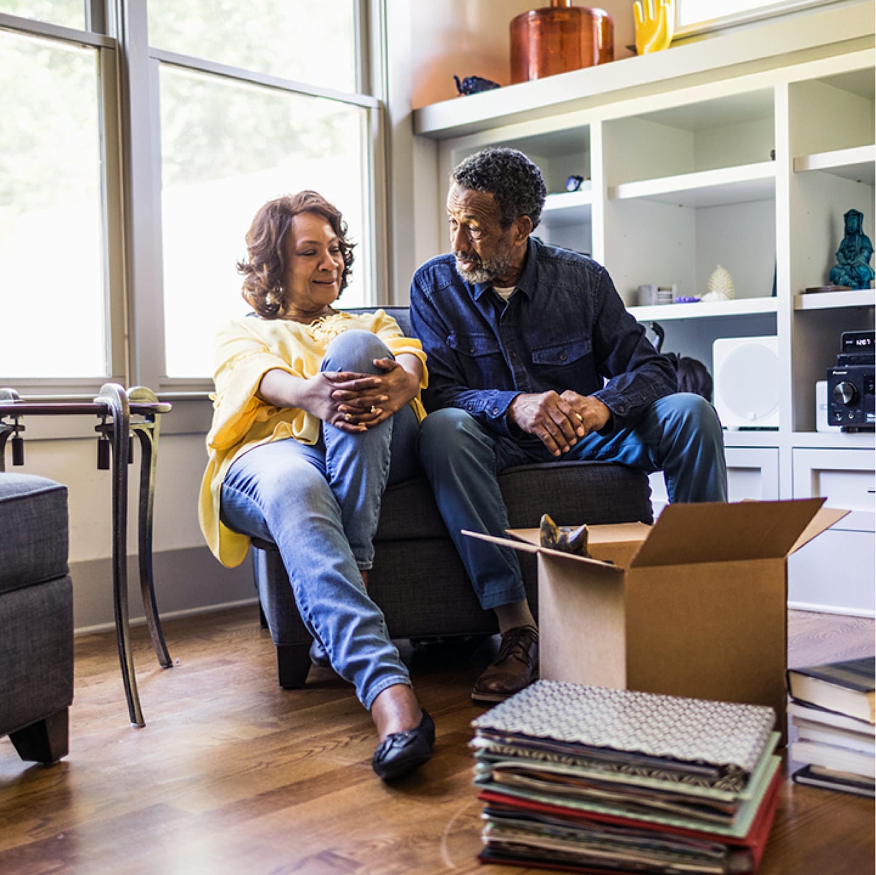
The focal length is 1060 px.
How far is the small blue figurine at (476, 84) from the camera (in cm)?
357.6
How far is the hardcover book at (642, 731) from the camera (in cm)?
119.9
